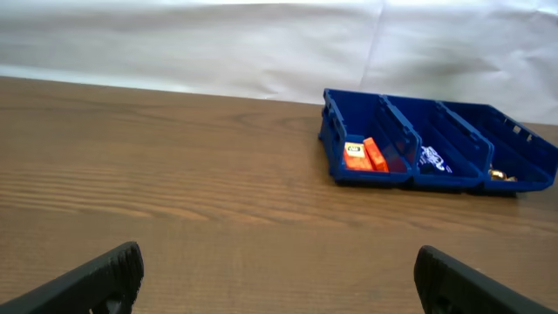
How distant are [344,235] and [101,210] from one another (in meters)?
0.276

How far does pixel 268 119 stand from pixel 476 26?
45.8 cm

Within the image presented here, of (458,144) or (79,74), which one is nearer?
(458,144)

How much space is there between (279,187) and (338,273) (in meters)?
0.139

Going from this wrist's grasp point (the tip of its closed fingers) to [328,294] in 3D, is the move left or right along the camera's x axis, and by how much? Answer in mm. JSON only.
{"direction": "right", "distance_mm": 50}

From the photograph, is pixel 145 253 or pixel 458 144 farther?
pixel 458 144

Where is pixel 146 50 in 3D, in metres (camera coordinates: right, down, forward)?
(-0.258, -0.218, 0.569)

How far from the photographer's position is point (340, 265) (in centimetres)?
28.9

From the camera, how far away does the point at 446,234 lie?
1.121ft

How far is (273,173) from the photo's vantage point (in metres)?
0.406

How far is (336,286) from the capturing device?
26.9 centimetres

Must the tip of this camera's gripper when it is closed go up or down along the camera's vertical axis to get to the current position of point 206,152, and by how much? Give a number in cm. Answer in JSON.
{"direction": "up", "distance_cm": 4.4}

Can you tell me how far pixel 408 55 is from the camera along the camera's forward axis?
587 millimetres

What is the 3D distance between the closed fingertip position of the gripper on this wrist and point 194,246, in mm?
216

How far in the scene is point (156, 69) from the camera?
0.589m

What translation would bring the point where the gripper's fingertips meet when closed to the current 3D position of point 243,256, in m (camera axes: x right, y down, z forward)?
(-0.031, 0.065, 0.188)

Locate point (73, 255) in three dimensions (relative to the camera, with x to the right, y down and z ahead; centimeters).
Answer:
(-19.0, 9.2, 26.5)

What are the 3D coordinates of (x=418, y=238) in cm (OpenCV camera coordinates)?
(17.0, 9.6, 33.2)

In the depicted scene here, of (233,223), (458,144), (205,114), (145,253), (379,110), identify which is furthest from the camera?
(205,114)

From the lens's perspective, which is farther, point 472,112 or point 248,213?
point 472,112

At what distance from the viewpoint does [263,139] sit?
48.0 centimetres

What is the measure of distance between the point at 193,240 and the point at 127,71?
455 millimetres

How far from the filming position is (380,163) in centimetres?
40.6

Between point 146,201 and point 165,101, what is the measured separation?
0.948ft

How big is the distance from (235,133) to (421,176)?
0.296 m

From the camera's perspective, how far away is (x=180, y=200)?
1.120ft

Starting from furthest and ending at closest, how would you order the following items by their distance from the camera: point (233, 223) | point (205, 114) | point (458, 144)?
point (205, 114) → point (458, 144) → point (233, 223)
